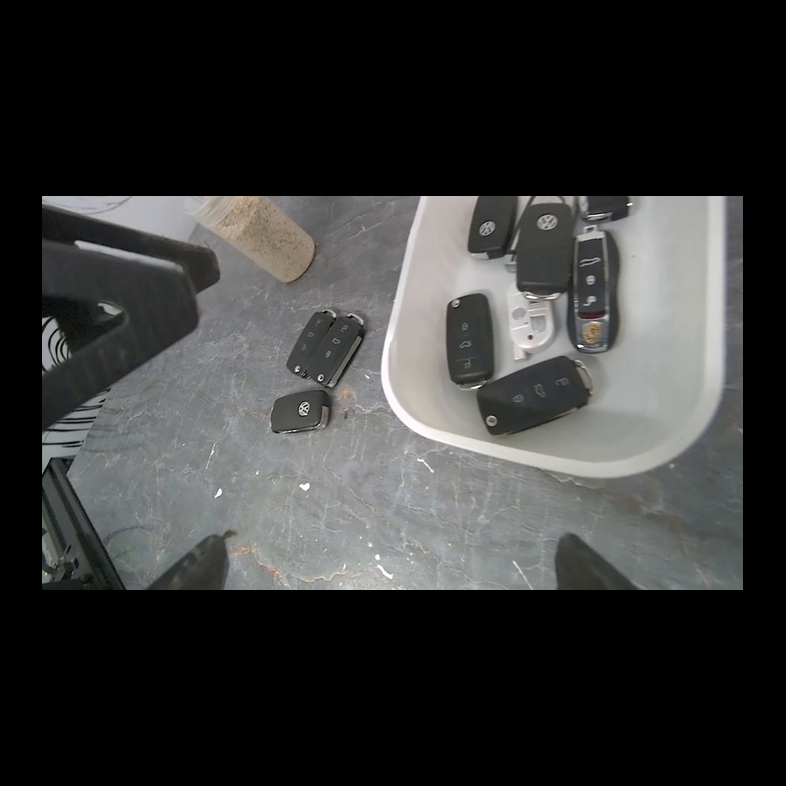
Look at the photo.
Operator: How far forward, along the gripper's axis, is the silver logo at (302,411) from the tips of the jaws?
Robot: 7.3 in
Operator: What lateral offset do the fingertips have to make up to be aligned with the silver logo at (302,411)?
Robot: 3.3 in to the left
